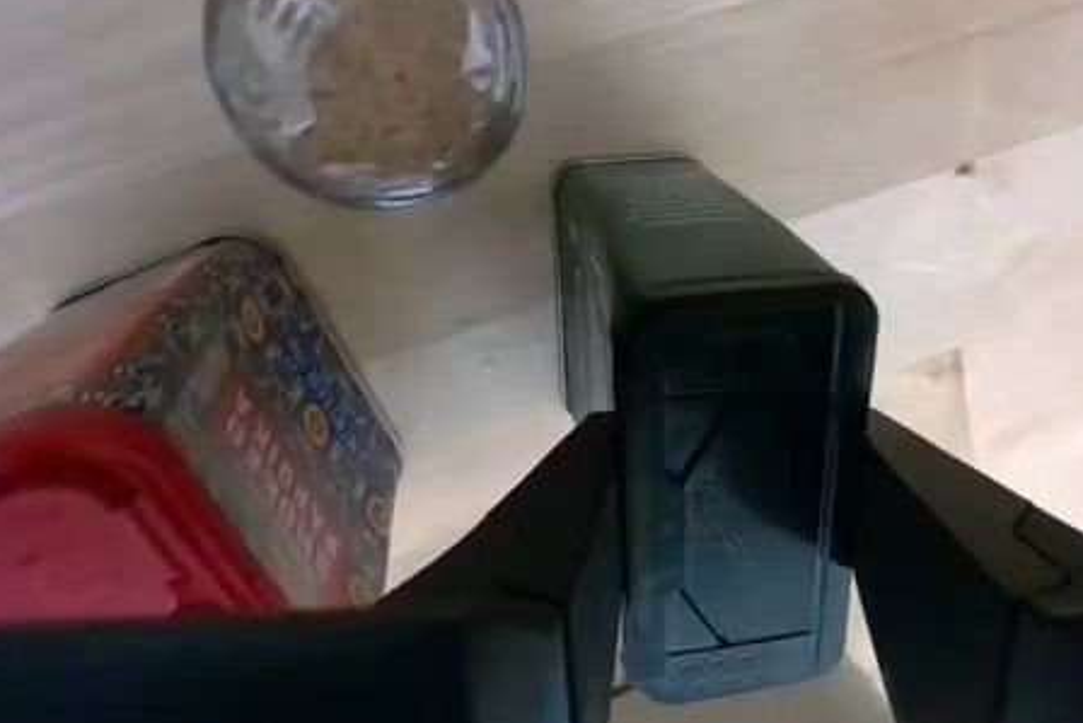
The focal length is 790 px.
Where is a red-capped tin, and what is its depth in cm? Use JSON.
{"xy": [102, 509], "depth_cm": 7.8}
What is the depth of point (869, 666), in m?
0.218
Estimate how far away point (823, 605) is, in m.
0.101
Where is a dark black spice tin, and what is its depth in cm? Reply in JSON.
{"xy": [724, 414], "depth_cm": 8.8}
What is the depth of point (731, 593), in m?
0.098
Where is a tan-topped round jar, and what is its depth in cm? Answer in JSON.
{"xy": [368, 44], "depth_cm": 8.8}
